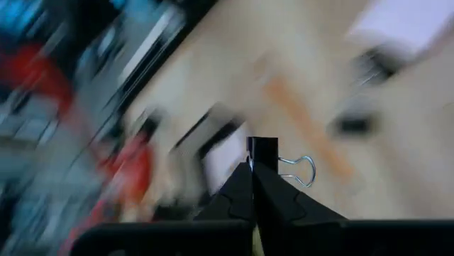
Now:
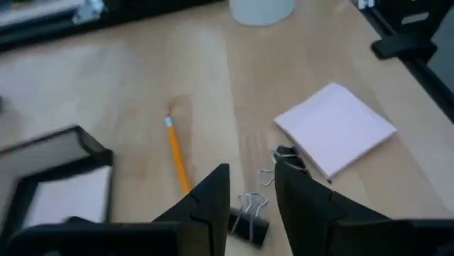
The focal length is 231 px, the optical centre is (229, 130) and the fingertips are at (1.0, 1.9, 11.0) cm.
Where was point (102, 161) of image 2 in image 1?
[235, 124]
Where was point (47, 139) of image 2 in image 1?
[199, 122]
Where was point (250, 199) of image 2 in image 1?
[353, 102]
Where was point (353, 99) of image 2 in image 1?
out of view
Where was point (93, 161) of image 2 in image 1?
[231, 126]
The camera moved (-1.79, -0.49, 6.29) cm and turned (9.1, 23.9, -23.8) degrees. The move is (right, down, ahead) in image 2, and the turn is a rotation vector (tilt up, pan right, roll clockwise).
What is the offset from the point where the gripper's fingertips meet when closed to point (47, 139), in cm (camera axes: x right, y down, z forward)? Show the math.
In image 1: (199, 122)
Lens distortion: too large to triangulate
Depth ≈ 20.1 cm
Right of the camera ≈ -16.0 cm
Down from the camera ≈ 0.8 cm
Offset = (right, down, depth) - fingertips = (-16.0, 0.8, 20.1) - (1.0, 1.9, 11.0) = (-17.0, -1.1, 9.1) cm
If I closed now, would that point be between the fingertips? no
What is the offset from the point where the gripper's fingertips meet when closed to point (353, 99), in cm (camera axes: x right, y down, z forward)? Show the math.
In image 1: out of view, so can't triangulate
Depth ≈ 21.6 cm
Right of the camera ≈ 11.8 cm
Down from the camera ≈ -2.9 cm
Offset = (right, down, depth) - fingertips = (11.8, -2.9, 21.6) - (1.0, 1.9, 11.0) = (10.8, -4.8, 10.6) cm
If I closed now, would that point be between the fingertips? no
